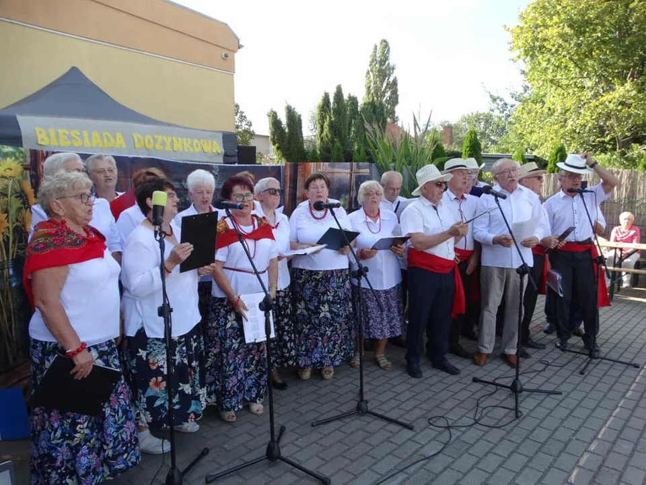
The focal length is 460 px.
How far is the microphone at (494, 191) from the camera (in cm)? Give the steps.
Edge pixels: (481, 188), (507, 196)
Physical size parallel to the image plane ≈ 22.0 cm
Apparent size = √((507 − 481)² + (196 − 188)²) = 27 px
Distance from the camera = focal length × physical size ÷ apparent size = 460 × 22.0 ÷ 27 = 374.8 cm
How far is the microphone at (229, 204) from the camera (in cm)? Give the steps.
Edge pixels: (215, 202), (242, 208)
Physical size parallel to the image plane ≈ 18.0 cm
Apparent size = √((242 − 215)² + (208 − 202)²) = 28 px
Distance from the camera = focal length × physical size ÷ apparent size = 460 × 18.0 ÷ 28 = 295.7 cm
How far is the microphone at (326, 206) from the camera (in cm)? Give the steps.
Edge pixels: (312, 205), (341, 205)
Physical size parallel to the image plane ≈ 22.1 cm
Apparent size = 341 − 312 = 29 px
Distance from the camera = focal length × physical size ÷ apparent size = 460 × 22.1 ÷ 29 = 350.6 cm
